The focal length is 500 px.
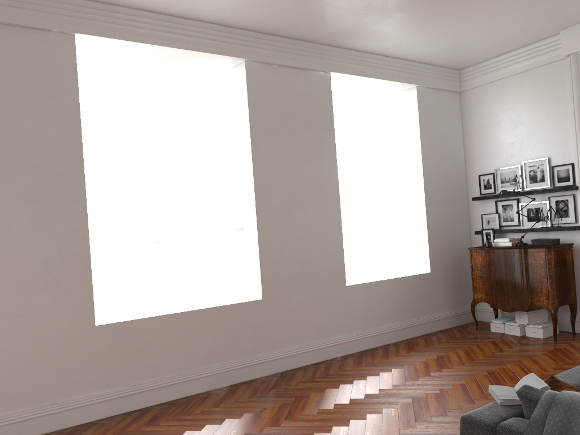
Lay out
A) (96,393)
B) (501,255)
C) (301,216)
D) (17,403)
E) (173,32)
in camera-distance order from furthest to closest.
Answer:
(501,255), (301,216), (173,32), (96,393), (17,403)

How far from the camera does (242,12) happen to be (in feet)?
17.5

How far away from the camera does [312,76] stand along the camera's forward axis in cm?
638

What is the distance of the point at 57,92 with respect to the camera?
4.67m

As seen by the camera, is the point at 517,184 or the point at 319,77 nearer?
the point at 319,77

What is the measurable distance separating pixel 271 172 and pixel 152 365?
2516 millimetres

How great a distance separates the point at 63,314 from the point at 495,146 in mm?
6298

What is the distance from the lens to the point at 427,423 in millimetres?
4053

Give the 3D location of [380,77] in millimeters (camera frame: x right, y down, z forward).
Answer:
(1257, -2095, 6987)

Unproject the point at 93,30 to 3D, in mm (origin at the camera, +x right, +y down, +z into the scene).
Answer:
(-1897, -1910, 4841)

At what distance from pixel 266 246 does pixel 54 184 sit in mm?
2350

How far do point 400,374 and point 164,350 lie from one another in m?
2.52

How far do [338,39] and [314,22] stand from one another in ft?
2.12

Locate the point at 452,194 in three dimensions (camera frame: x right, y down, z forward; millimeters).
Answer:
(2535, -528, 7816)

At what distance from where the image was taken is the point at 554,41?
6.71 metres

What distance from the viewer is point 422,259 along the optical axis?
7.55 metres

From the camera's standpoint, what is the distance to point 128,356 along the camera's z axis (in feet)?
16.1

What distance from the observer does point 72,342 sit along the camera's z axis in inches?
183

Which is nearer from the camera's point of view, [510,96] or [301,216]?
[301,216]

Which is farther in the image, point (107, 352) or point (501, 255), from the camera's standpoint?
point (501, 255)

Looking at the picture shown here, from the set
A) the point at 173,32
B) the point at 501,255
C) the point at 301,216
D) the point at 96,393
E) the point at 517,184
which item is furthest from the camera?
the point at 517,184

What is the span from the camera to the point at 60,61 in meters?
4.70

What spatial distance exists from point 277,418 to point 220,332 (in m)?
1.36
